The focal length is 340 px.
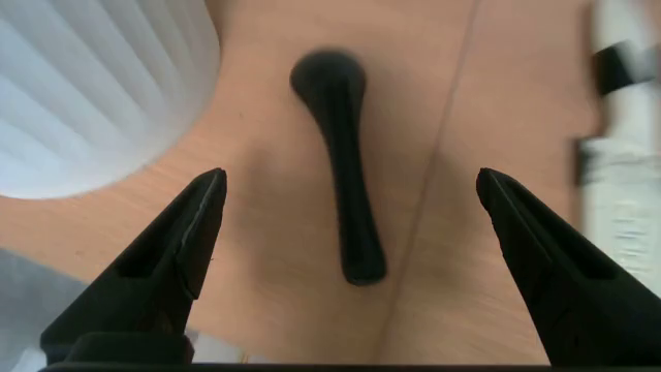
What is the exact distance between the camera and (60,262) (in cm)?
16.1

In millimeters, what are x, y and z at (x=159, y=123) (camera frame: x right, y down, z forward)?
(-93, -34, 187)

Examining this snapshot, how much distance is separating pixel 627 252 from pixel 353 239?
0.421ft

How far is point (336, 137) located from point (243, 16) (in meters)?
0.115

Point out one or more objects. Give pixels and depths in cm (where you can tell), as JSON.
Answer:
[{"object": "spoon", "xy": [341, 155], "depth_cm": 17.6}, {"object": "holder", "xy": [93, 93]}, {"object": "white knife", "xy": [625, 155], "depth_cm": 17.8}]

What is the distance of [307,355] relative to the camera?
0.145 m

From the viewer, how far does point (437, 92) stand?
20.1cm

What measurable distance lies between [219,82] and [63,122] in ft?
0.264

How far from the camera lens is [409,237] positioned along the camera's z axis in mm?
165

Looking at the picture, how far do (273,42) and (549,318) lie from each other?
20.2cm

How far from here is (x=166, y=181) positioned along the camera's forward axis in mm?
175

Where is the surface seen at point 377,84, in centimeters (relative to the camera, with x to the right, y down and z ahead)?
(3.0, -6.1, 20.3)

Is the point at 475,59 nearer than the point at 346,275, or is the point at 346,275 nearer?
the point at 346,275

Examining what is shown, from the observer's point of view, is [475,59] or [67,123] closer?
[67,123]

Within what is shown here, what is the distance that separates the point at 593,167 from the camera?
17.2 cm

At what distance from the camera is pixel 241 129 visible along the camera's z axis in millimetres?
188

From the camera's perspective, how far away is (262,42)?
0.215 m
